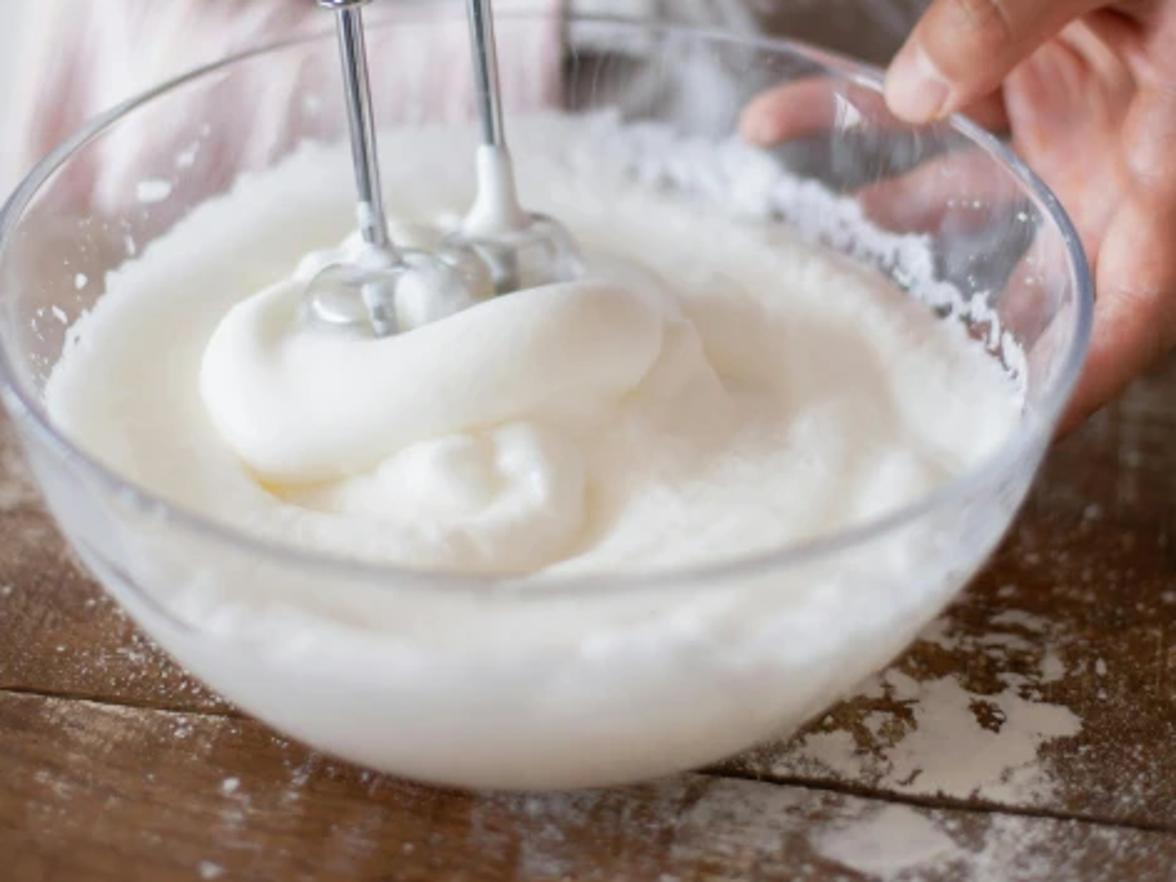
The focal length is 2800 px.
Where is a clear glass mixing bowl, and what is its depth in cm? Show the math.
Pixel: (539, 636)
Edge pixels: (31, 449), (1062, 404)
Span in the image = √((1062 − 31)² + (449 − 404)²) = 1032 px
Real span ≈ 25.5 cm
Distance = focal length × real span ÷ span in the image = 2800 × 25.5 ÷ 1032 = 69.2 cm
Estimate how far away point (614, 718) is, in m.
0.672
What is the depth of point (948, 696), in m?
0.770
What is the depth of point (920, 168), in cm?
88.0
